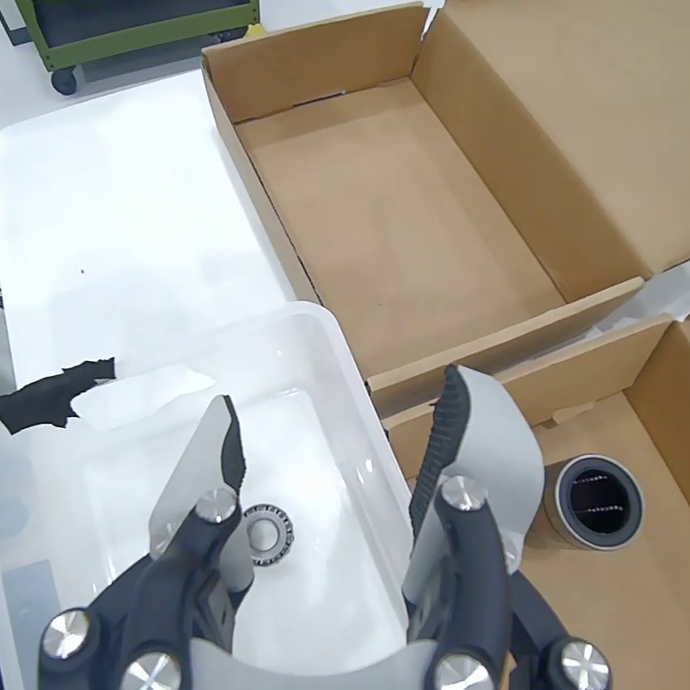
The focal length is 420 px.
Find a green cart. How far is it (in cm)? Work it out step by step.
Location: (106, 16)
Edges: (26, 26), (248, 26)
Span in the image = 248 - 26 = 222 px
Physical span ~ 59.8 cm
Depth = focal length * physical span / span in the image = 420 * 59.8 / 222 = 113.1 cm
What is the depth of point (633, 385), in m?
0.292
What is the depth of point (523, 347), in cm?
26.8
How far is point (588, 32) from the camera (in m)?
0.303
